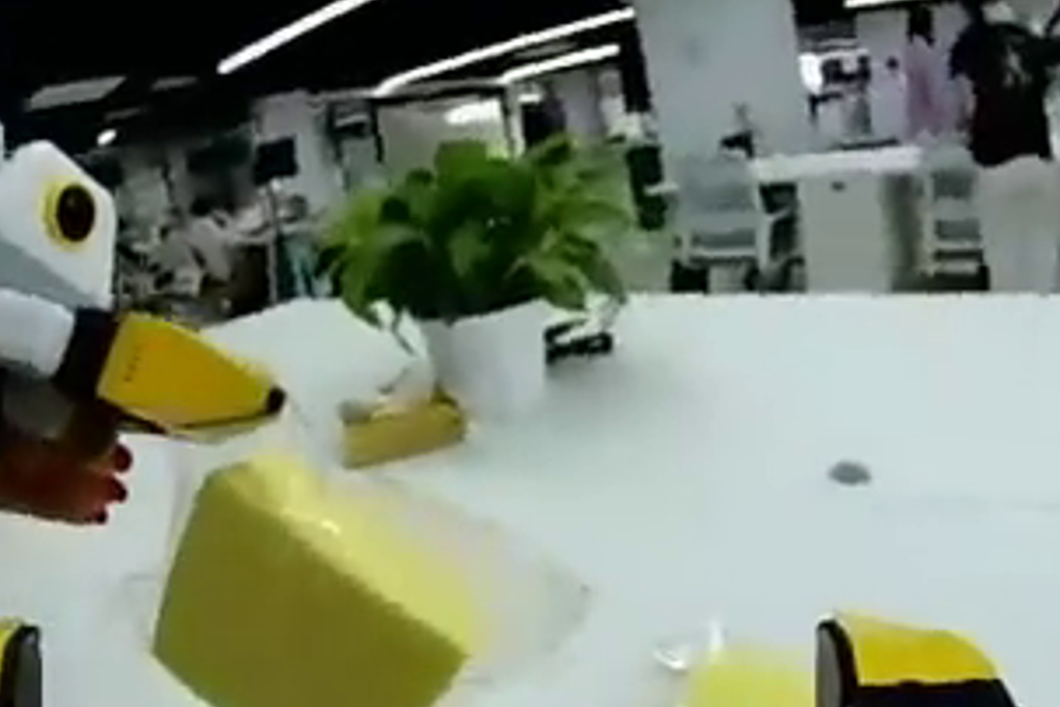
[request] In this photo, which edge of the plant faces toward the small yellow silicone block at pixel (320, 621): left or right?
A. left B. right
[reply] A
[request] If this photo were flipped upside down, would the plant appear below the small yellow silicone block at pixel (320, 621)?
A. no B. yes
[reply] B
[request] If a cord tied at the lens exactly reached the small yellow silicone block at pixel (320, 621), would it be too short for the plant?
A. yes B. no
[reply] A
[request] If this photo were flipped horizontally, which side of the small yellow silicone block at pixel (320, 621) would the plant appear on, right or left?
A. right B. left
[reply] B
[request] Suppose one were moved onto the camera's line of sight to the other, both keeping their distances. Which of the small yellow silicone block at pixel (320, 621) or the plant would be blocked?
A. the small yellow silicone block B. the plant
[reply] B
